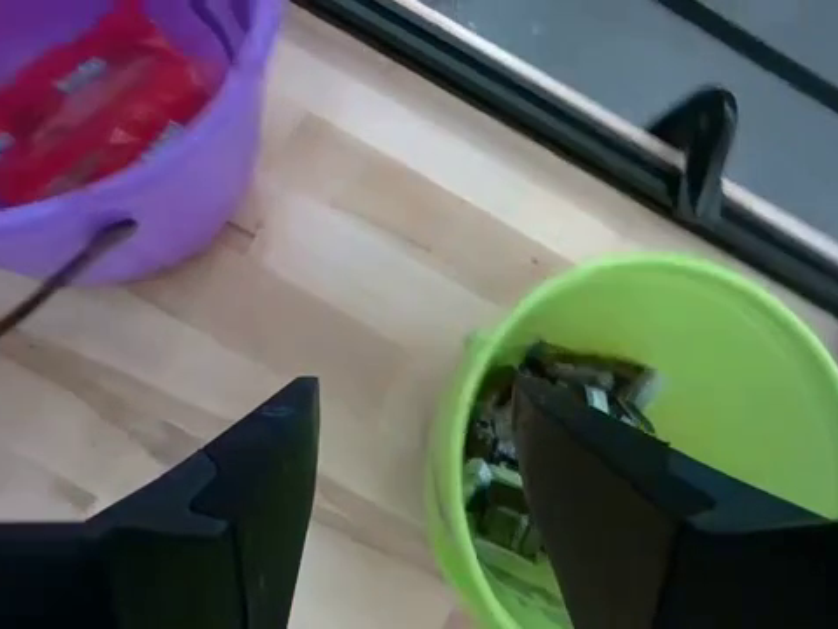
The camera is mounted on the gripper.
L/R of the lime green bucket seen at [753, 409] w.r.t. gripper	right
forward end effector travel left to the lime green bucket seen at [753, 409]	9.9 cm
